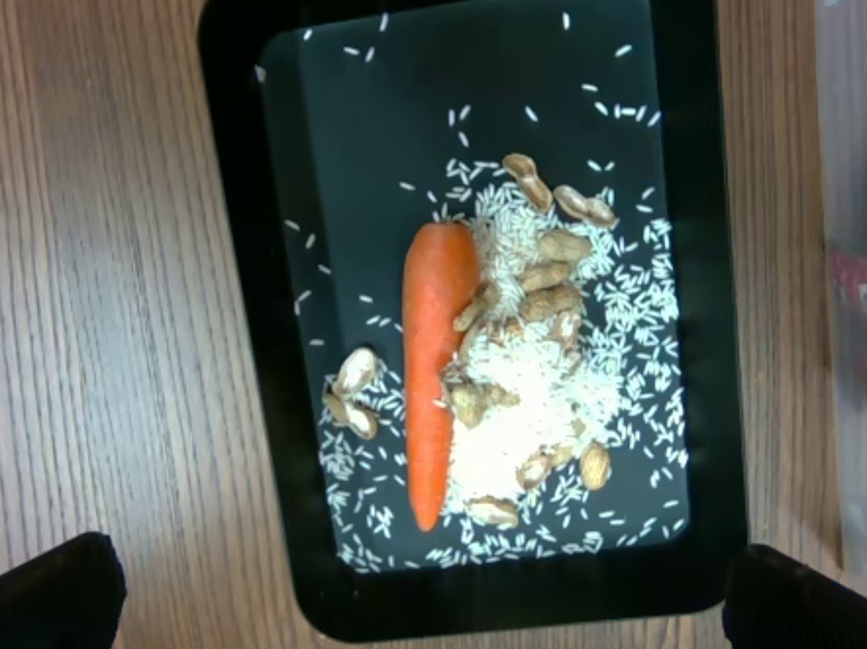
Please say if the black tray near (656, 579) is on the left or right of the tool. right
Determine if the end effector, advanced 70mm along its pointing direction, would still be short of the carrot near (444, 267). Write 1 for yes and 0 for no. 1
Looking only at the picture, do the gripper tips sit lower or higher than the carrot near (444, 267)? lower
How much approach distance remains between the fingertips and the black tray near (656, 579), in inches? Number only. 5.8
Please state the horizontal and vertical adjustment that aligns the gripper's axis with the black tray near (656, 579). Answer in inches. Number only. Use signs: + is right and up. (4.2, -6.1)
